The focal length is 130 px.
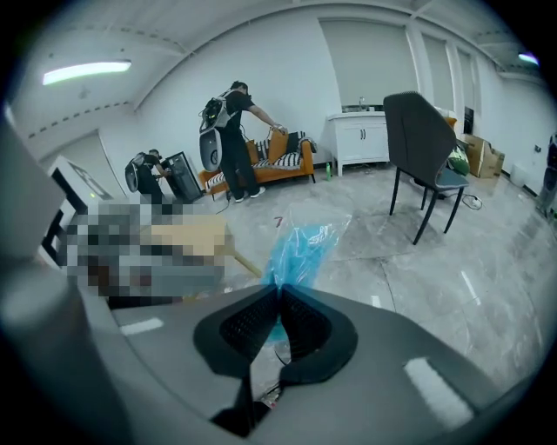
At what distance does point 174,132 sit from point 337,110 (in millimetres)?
2993

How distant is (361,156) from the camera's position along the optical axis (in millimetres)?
1436

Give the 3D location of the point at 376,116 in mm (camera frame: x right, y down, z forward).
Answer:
(1107, -1206, 1081)

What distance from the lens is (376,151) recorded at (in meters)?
1.35

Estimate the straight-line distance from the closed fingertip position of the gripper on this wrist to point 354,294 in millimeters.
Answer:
638

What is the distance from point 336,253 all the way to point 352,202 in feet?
2.02

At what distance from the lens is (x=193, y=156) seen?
2241 millimetres

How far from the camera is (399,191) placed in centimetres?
105.7

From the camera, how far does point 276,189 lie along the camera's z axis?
69.50 inches

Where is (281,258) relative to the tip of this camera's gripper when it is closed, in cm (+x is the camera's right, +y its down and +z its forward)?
(0.8, -1.8, 0.9)

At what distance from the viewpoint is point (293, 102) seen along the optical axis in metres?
1.51

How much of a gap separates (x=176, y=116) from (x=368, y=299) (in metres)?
3.60

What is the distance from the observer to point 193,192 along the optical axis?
8.186 ft

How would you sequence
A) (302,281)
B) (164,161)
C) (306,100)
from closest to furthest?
1. (302,281)
2. (306,100)
3. (164,161)

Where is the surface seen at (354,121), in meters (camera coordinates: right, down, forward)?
(0.854, -1.145, 1.193)

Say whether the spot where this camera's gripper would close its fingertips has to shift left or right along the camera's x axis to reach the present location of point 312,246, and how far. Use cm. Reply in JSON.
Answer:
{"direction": "right", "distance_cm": 3.7}

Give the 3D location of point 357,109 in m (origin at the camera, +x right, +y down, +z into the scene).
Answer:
(1.167, -1.682, 1.488)

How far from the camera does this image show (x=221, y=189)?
6.088 ft

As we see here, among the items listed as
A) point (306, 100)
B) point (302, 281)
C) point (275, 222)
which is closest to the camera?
point (302, 281)

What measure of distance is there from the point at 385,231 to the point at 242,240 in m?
1.09

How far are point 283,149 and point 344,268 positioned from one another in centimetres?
148.5

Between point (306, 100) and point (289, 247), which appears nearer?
point (289, 247)

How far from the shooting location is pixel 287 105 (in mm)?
1557

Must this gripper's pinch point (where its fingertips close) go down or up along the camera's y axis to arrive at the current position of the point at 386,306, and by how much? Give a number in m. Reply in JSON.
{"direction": "down", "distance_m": 0.340}

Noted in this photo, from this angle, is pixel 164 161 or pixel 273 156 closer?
pixel 273 156

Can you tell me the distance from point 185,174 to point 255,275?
2.70 meters
